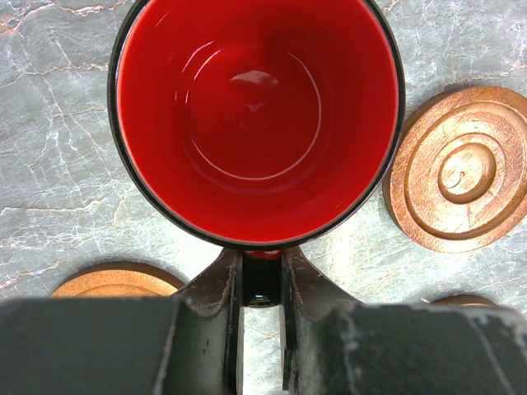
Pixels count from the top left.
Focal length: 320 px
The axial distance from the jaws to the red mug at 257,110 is 5 cm.
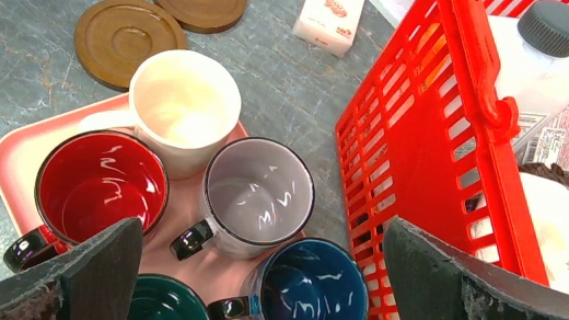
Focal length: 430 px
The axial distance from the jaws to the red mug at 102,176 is 15 cm.
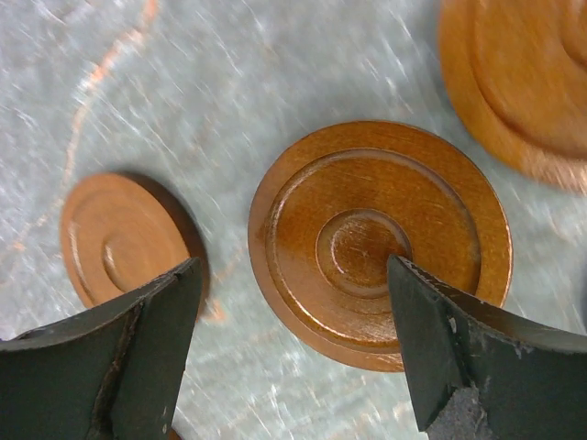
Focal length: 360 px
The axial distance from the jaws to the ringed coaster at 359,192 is 2 cm.
